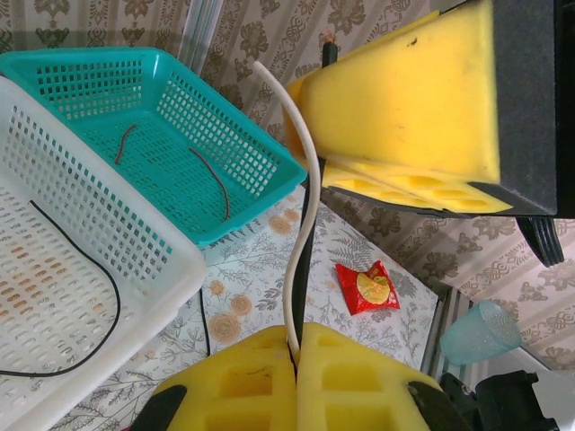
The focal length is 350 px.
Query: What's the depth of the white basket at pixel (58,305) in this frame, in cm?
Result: 35.2 cm.
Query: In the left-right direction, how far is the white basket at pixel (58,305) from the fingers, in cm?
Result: Left by 23.8 cm.
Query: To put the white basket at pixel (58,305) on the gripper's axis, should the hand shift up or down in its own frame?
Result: Down.
